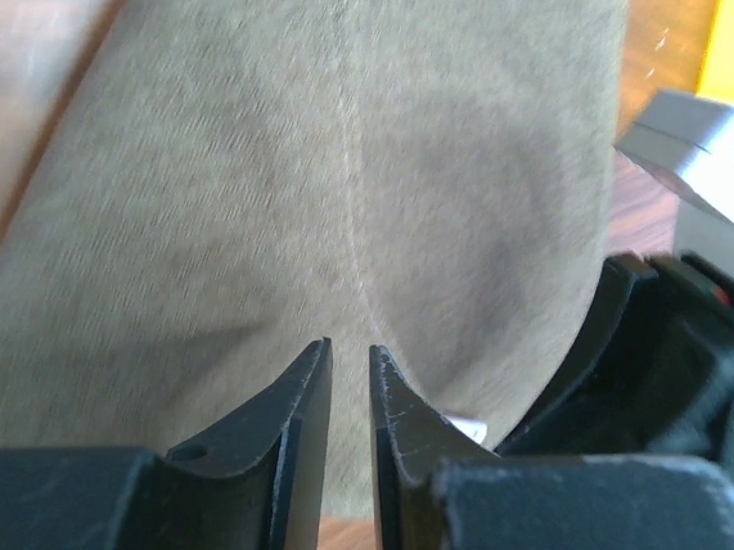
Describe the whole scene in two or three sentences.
A grey-brown cloth with a thin seam or crease line lies across a brown, wood-like surface. Two dark gripper fingers reach in from the bottom edge, and a glossy black object sits at the right. Above the black object there is a silver-grey item, with a bit of yellow in the top right corner.
delta depth pixel [118, 180] vs pixel [450, 441] (m)?
~0.044 meters.
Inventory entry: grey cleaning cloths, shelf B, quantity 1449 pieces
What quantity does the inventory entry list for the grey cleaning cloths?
The entry lists 1449 pieces.
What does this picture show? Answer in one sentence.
It shows a robot gripper's dark fingers over a greyish cloth, with black, silver and yellow things along the right side.
Which is more close to camera, pixel [536, 36] or pixel [645, 495]?
Pixel [645, 495].
Pixel [570, 85] is it farther from camera than pixel [649, 79]? (yes/no)
No.
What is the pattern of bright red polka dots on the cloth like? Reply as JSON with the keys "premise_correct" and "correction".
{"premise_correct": false, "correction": "The cloth has no red polka dots; it is a plain grey-brown."}
Please tell me the depth of the cloth @ [345, 150] as seen from the camera. I need it in m.
~0.166 meters.
